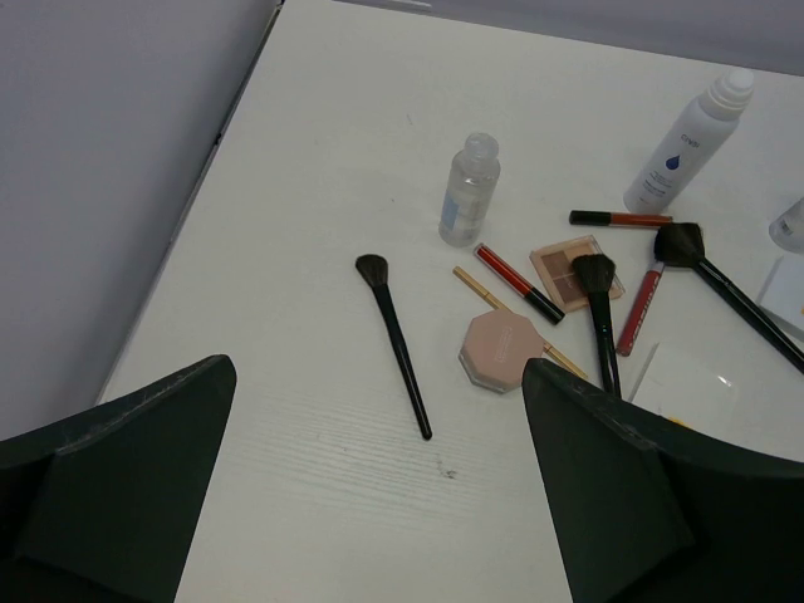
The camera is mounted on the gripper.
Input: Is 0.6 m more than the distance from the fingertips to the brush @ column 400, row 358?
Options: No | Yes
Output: Yes
